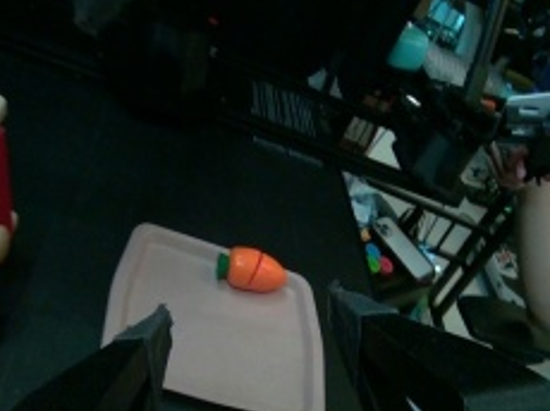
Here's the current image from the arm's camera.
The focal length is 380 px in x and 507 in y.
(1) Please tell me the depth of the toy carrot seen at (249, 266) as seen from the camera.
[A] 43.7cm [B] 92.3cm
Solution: A
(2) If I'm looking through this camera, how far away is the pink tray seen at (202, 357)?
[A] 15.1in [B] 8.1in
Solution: A
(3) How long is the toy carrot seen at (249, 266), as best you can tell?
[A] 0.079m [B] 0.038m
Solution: A
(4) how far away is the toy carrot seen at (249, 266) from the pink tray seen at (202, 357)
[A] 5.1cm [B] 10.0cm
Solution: B
